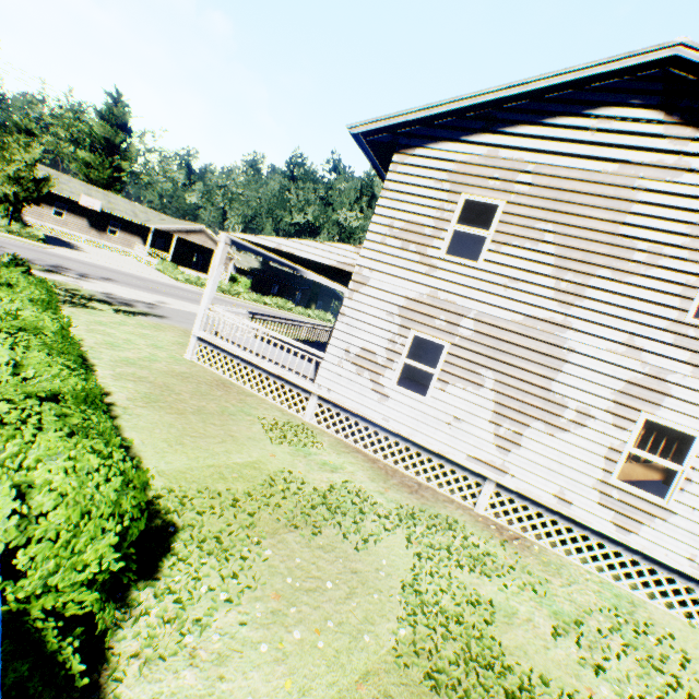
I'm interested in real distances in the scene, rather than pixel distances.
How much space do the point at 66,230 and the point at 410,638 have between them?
49.4m

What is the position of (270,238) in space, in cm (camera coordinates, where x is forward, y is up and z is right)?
(1077, 341, -244)

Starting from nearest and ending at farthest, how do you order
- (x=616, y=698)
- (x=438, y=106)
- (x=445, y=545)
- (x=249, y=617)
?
(x=249, y=617), (x=616, y=698), (x=445, y=545), (x=438, y=106)

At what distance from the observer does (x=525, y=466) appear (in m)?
7.82

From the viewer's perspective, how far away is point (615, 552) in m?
8.68

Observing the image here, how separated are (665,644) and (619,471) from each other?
2.83 metres

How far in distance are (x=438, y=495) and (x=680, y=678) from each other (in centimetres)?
445

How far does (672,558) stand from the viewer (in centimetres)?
677

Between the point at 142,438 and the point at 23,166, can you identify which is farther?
the point at 23,166

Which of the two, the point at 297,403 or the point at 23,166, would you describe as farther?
the point at 23,166

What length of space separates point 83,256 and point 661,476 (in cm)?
3809

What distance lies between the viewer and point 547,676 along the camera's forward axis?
4.40 meters

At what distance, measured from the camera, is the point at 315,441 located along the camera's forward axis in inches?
351

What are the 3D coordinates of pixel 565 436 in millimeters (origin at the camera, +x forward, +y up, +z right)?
(7535, -1872, 4651)

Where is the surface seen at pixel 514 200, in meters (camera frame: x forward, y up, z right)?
(8.05, 3.43, 3.81)

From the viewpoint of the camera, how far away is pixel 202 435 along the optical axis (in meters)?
7.29

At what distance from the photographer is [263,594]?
13.6 feet

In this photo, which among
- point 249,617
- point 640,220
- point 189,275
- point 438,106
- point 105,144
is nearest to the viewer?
point 249,617

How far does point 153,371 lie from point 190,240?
38.9 meters

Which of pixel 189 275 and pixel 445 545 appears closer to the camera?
pixel 445 545

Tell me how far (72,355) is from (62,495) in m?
2.20

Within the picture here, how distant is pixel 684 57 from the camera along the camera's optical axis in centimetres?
649

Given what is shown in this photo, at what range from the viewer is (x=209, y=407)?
8.71 metres
